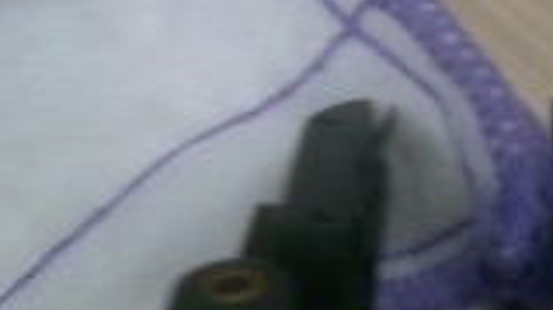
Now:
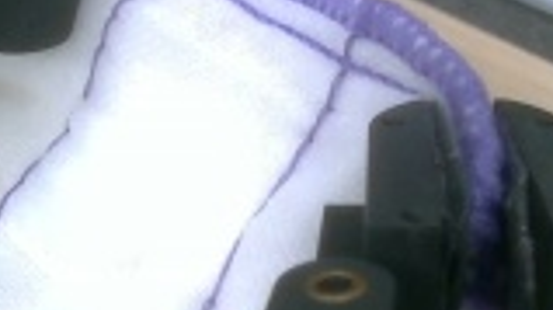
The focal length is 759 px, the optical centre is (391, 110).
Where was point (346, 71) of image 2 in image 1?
moved
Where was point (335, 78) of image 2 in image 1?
moved
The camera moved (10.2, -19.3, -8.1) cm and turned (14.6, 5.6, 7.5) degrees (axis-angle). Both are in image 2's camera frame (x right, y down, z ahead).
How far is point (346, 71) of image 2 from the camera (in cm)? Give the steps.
Match in image 1: it moved, so can't triangulate
Depth by eye ~ 12.1 cm
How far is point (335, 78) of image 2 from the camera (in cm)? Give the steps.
Match in image 1: it moved, so can't triangulate
Depth by eye ~ 12.2 cm
